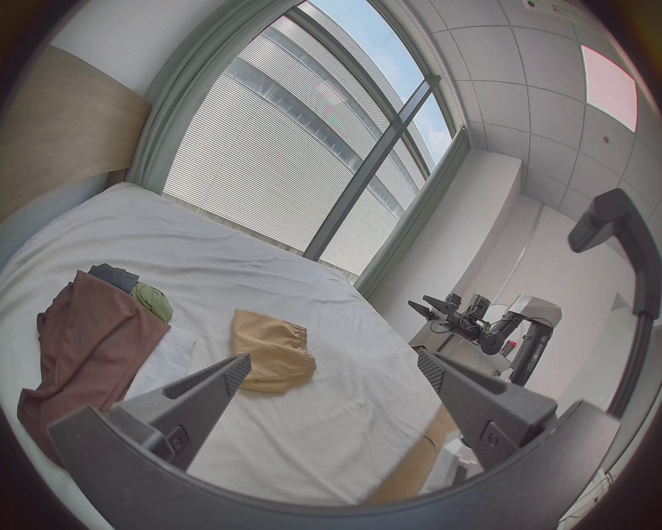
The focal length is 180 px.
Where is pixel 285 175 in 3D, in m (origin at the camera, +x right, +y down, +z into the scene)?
(-0.356, -0.708, 1.279)

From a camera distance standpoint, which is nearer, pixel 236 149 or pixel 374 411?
pixel 374 411

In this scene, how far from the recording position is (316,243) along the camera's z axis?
1.69 m

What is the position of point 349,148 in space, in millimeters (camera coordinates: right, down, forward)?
(165, -1052, 1429)

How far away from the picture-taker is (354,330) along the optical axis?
926mm

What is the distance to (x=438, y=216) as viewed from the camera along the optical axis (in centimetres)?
209.1

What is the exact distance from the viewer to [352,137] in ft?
4.53

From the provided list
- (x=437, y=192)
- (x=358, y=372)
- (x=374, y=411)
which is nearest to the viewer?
(x=374, y=411)

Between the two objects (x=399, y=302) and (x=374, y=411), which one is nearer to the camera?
(x=374, y=411)

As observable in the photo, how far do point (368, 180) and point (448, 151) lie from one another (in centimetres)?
138.5

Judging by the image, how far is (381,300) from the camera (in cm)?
228.4

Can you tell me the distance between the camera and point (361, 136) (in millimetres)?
1418

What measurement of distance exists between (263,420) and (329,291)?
94.8 centimetres

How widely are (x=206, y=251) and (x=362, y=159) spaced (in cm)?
154.6

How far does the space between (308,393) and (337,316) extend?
54.0cm

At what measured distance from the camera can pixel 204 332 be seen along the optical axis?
392mm

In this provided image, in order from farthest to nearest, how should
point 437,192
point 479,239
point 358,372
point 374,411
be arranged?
point 437,192 > point 479,239 > point 358,372 > point 374,411

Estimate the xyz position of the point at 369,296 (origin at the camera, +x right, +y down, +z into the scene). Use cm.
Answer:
(49.8, 39.0, 227.5)

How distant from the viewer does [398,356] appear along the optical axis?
0.93m

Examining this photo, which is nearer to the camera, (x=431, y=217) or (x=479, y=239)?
(x=479, y=239)

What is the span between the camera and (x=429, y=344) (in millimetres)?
2180

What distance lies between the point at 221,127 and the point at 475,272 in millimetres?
2996

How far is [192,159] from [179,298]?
1029mm
